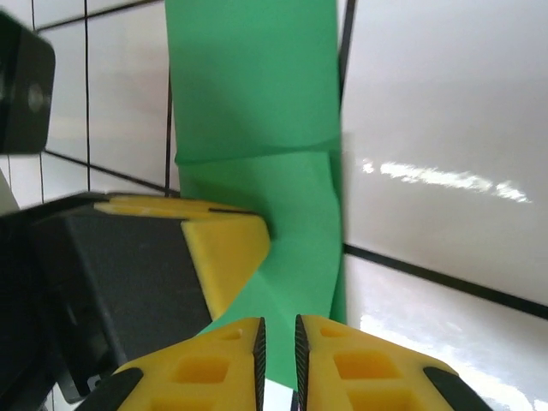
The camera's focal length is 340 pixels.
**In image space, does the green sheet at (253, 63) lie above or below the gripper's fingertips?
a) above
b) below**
a) above

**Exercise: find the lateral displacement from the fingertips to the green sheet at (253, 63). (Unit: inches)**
0.4in to the left

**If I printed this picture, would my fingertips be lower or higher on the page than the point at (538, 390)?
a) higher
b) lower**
a) higher

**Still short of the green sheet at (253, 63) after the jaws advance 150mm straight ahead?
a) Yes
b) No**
b) No

